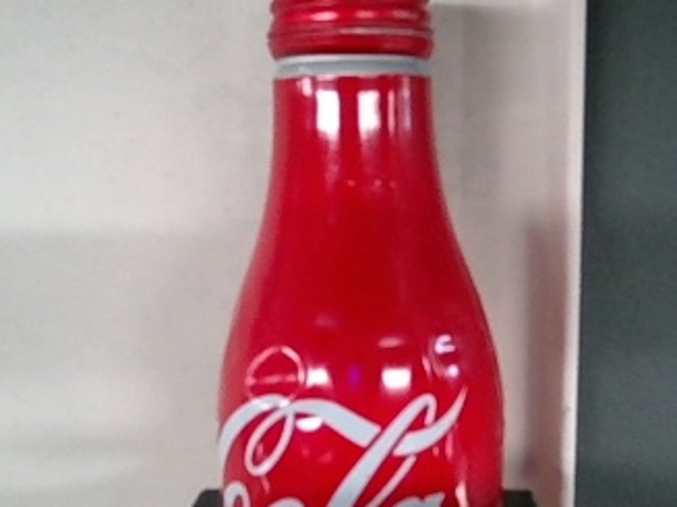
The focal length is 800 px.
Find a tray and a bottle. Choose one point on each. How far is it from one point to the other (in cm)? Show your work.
Tray: at (5, 67), depth ≈ 17.2 cm
Bottle: at (359, 400), depth ≈ 12.1 cm
Gap in the image plane ≈ 10.2 cm
Depth gap = 17.2 − 12.1 = 5.1 cm
Straight-line distance = √(gap in the image plane² + depth gap²) = √(10.2² + 5.1²) = 11.4 cm
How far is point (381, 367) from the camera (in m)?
0.121
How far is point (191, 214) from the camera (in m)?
0.177
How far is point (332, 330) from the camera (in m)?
0.122
